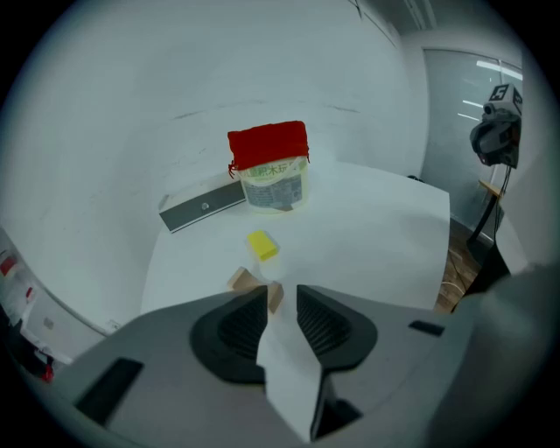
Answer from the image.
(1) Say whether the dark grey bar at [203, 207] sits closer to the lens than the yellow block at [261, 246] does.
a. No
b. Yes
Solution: a
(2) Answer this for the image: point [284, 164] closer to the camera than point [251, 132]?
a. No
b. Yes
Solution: a
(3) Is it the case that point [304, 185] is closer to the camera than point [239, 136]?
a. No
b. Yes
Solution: a
